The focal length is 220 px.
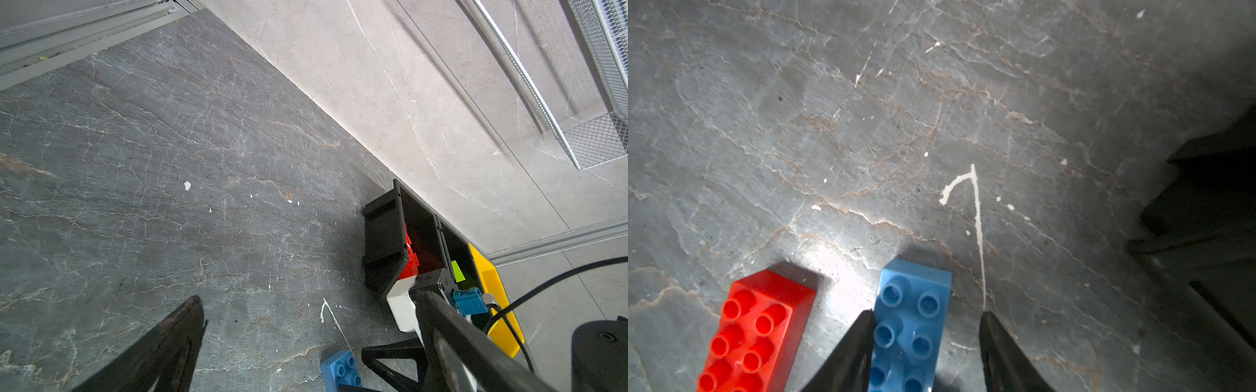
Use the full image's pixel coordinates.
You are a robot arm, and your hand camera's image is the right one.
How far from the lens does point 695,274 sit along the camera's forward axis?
12.3 cm

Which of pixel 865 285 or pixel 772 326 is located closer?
pixel 772 326

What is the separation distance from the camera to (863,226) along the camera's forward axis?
0.384 feet

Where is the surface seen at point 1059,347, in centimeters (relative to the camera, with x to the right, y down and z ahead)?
(6.6, 7.2, 11.0)

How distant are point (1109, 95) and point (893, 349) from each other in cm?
15.2

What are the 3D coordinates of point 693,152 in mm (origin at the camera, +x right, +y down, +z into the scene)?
(-133, -23, 124)

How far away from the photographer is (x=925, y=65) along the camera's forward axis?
0.116 meters

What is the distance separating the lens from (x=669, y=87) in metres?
0.125

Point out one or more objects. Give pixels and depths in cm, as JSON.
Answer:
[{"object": "blue brick", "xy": [913, 288], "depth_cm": 9.5}, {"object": "red brick", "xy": [757, 326], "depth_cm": 9.5}, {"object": "table", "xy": [866, 136], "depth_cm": 11.8}]

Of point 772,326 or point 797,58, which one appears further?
point 797,58

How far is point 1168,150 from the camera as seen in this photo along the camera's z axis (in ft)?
0.357

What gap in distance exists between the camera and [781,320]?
0.324 ft

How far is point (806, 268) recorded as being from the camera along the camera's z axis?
11.9 centimetres

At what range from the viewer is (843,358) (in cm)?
6.5

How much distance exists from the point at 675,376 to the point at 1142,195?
0.266 m

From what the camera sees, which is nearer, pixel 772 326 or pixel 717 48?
pixel 772 326

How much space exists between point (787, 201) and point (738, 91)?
0.064 metres

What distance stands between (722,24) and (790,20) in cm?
3.9
